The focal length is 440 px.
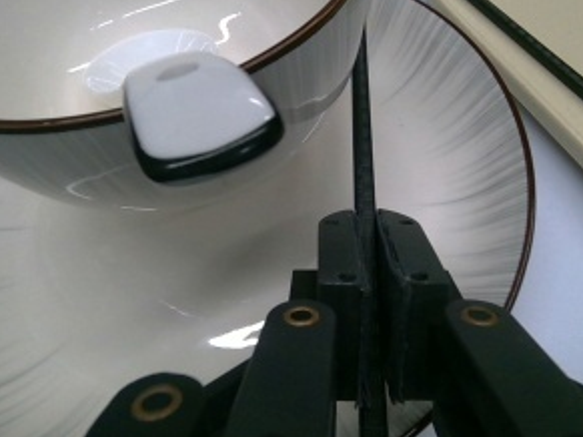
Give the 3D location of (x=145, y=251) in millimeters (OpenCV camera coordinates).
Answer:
(-45, 10, 139)

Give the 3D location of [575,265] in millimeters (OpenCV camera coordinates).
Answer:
(86, 14, 125)

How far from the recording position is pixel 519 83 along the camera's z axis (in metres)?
0.153

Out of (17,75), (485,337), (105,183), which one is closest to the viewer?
(485,337)

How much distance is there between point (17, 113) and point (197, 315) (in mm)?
73

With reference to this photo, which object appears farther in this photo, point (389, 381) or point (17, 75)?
point (17, 75)

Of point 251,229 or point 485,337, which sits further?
point 251,229

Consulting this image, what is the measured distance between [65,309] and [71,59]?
7.6cm

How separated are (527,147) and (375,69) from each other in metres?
0.066

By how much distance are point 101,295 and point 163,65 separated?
91 millimetres

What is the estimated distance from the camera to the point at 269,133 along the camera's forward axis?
0.051 metres

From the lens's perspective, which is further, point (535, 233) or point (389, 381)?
point (535, 233)

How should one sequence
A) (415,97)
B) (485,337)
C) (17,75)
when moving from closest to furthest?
(485,337) < (17,75) < (415,97)

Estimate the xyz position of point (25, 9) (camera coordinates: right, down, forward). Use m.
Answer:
(-0.076, -0.060, 0.129)

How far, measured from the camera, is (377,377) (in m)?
0.082

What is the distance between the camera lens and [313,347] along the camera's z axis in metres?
0.064

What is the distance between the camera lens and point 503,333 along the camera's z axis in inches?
2.55

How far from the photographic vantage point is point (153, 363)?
0.122m

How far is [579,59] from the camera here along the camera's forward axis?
0.531ft

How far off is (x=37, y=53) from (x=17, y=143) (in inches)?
2.65

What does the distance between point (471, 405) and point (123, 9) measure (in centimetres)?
15.2

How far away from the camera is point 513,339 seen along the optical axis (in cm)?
6.3

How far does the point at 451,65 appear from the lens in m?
0.138
